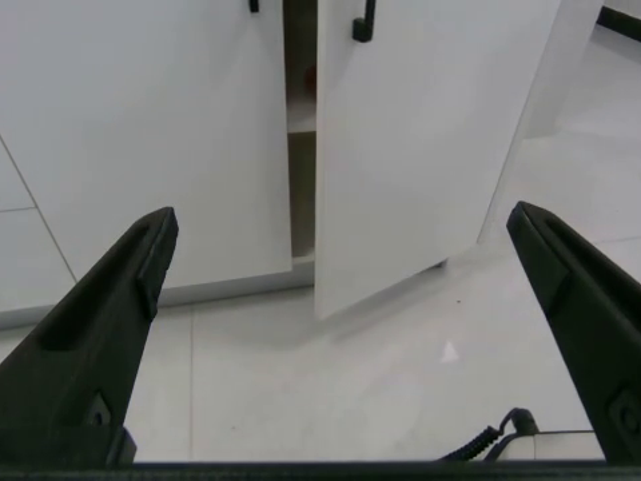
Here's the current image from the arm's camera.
1. is pixel 335,418 more distant from the lens than the ajar cabinet door located at 423,134
yes
2. Depth to pixel 342,163, please. [cm] A rough figure will do.
59 cm
3. Pick the nearer of pixel 398,382 and pixel 517,42.
pixel 517,42
4. So how far away from us is pixel 171,177 in this picture? [cm] A rough figure will do.
67 cm
5. Of pixel 496,303 and pixel 393,94, which has the smaller depth?
pixel 393,94
6. Distance from the ajar cabinet door located at 423,134 to pixel 171,177? [cm] A rough figure will do.
39 cm
